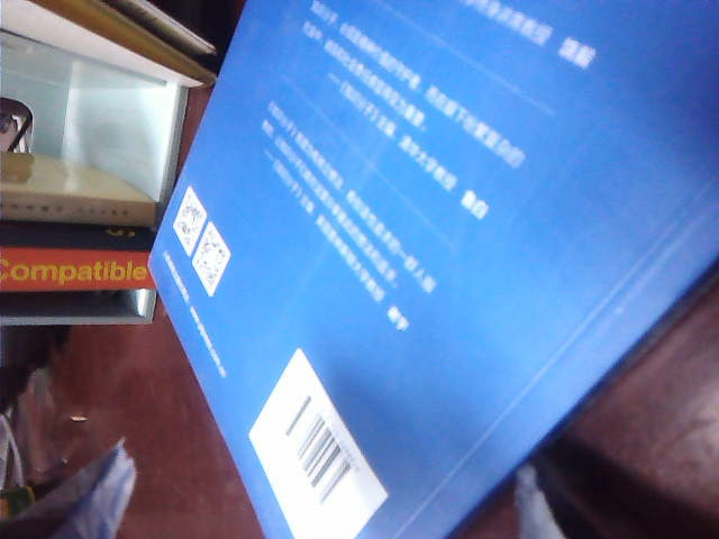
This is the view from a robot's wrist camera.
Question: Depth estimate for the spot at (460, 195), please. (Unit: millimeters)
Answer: 112 millimeters

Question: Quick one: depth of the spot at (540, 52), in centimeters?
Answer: 10.0 centimeters

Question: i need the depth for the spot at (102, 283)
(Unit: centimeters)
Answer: 23.4 centimeters

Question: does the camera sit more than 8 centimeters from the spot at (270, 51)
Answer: yes

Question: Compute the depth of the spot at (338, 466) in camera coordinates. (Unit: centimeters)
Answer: 13.4 centimeters

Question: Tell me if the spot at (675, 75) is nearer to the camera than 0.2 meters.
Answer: yes

